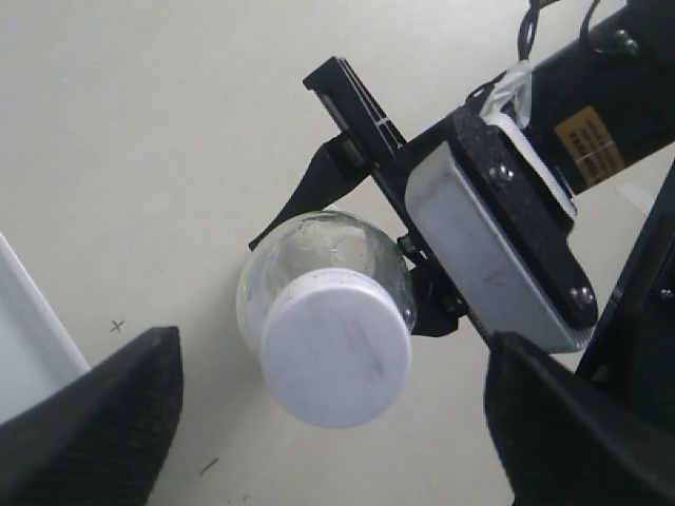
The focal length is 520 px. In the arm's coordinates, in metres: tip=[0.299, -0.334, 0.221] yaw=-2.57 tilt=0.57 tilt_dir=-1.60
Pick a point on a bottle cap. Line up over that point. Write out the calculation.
Bottle cap: pixel (335, 359)
Spot straight below the gripper: (341, 367)
Gap right in the image ≈ 0.000 m
Gap up in the image ≈ 0.001 m
Image right, in the arm's axes = (cos(yaw), sin(yaw)) = (cos(-2.57), sin(-2.57)) = (-0.841, -0.541)
Image up, in the arm's axes = (-sin(yaw), cos(yaw)) = (0.541, -0.841)
Move = gap right × image right + gap up × image up = 0.000 × (-0.841, -0.541) + 0.001 × (0.541, -0.841) = (0.001, -0.001) m
New position = tip + move = (0.299, -0.334) + (0.001, -0.001) = (0.300, -0.335) m
Length of the move = √(0.001² + (-0.001)²) = 0.001 m
Already lined up (within 0.02 m)? 0.001 < 0.02, so yes
